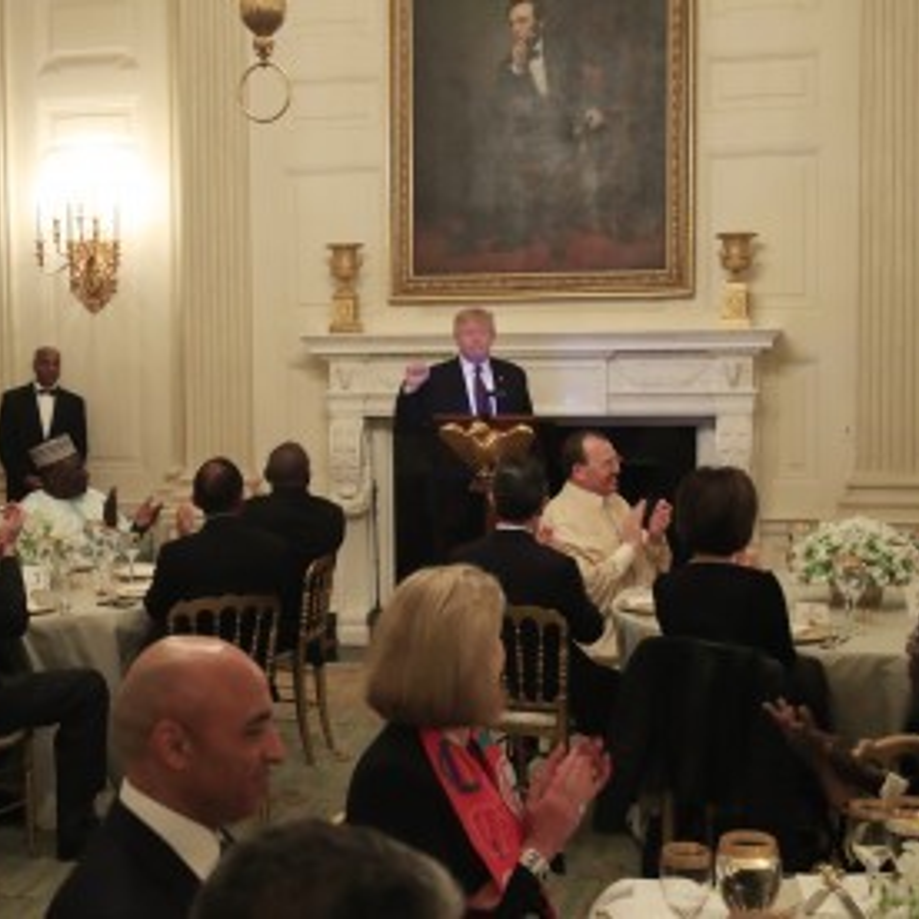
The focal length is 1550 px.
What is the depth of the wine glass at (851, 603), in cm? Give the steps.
Opposite edges: (859, 558), (844, 640)
True size ≈ 28.6 cm
Size in pixels = √((859 − 844)² + (640 − 558)²) = 83 px
Depth = focal length × true size ÷ size in pixels = 1550 × 28.6 ÷ 83 = 534.1 cm
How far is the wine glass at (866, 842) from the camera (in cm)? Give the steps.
Opposite edges: (870, 799), (870, 877)
True size ≈ 12.4 cm
Size in pixels = 877 − 799 = 78 px
Depth = focal length × true size ÷ size in pixels = 1550 × 12.4 ÷ 78 = 246.4 cm
